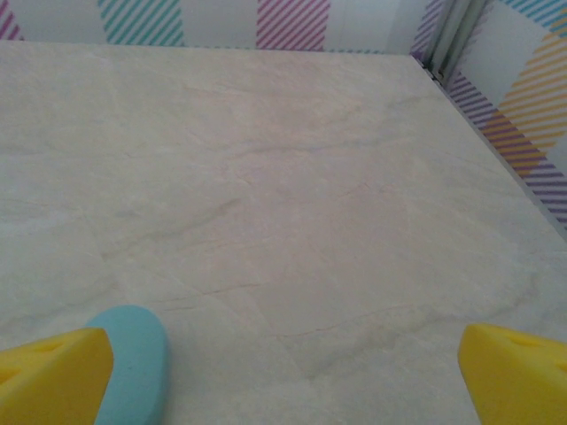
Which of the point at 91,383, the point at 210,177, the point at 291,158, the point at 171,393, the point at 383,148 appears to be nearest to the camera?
the point at 91,383

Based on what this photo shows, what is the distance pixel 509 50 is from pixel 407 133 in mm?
185

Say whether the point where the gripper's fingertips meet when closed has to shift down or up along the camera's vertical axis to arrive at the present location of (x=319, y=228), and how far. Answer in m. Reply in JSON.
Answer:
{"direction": "up", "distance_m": 0.025}

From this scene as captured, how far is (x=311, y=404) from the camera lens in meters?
0.17

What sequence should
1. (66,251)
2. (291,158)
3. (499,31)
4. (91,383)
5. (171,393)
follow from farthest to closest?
(499,31) → (291,158) → (66,251) → (171,393) → (91,383)

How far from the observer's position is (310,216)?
247 millimetres

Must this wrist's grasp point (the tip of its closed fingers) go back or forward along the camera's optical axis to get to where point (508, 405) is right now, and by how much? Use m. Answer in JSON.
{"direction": "back", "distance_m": 0.018}

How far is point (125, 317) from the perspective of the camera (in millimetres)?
161

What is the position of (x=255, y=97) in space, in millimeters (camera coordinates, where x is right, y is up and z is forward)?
(-24, 115, 344)

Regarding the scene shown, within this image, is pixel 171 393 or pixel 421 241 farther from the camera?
pixel 421 241

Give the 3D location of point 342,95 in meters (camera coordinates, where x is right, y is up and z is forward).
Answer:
(0.066, 0.124, 0.363)

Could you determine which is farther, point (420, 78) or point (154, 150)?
point (420, 78)

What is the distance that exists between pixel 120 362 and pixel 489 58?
1.607 ft

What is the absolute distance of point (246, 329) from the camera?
188mm

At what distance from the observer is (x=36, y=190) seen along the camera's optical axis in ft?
0.78

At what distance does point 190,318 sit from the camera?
0.619 feet

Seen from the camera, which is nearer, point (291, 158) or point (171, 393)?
point (171, 393)

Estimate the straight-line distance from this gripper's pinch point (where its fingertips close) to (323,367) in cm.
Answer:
9.9

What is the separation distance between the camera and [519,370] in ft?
0.23

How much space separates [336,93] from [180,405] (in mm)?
316

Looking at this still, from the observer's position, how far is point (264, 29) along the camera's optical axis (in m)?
0.42

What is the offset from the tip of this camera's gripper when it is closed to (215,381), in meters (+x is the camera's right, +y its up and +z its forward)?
(-0.033, -0.047, 0.076)

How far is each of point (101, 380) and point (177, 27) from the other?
418 millimetres

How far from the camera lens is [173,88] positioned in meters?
0.34

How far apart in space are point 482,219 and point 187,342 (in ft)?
0.75

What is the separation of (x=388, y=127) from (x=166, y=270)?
9.54 inches

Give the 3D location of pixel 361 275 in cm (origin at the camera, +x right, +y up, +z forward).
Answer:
(5.2, -3.9, 21.8)
